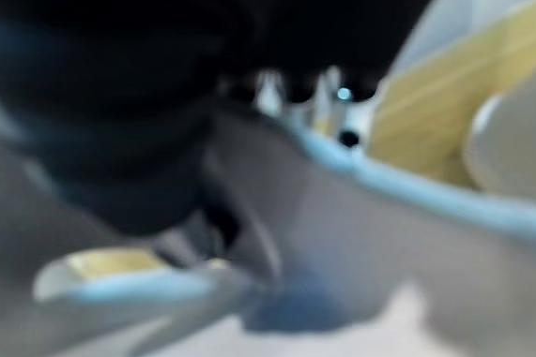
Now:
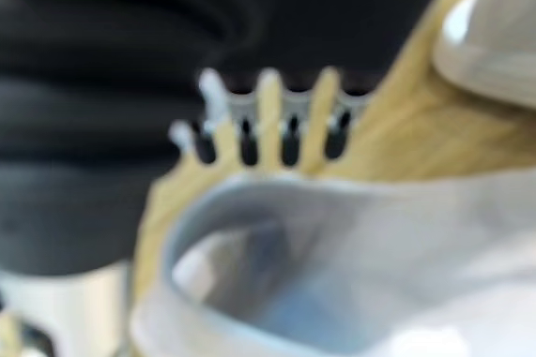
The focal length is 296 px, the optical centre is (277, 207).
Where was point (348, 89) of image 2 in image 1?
on the gripper
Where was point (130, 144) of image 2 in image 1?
on the gripper
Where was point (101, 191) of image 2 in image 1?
on the gripper
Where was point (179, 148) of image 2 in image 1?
on the gripper
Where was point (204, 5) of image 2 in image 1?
on the gripper
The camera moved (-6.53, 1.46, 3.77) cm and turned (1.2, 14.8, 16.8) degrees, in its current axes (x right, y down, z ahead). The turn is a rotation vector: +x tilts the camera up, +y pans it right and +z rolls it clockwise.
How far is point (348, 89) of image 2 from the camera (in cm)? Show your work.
Same point in image 1: it moves with the camera, so can't triangulate
Estimated depth ≈ 9.8 cm
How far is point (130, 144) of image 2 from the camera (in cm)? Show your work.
Same point in image 1: it moves with the camera, so can't triangulate
Estimated depth ≈ 6.2 cm
